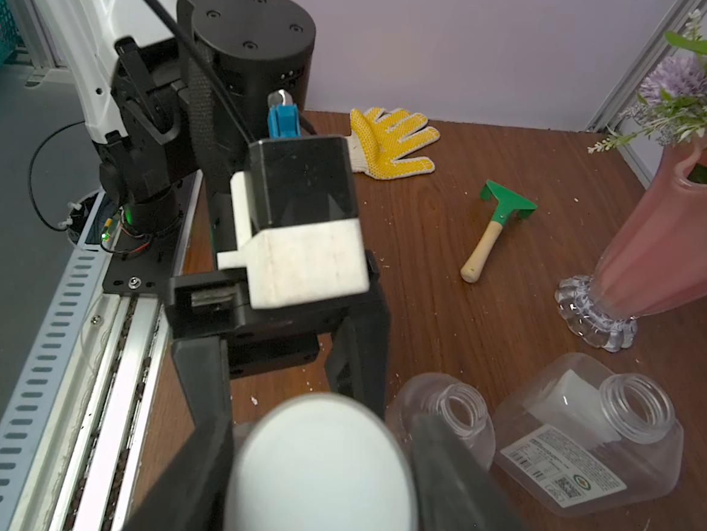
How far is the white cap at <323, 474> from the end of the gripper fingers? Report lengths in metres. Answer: 0.020 m
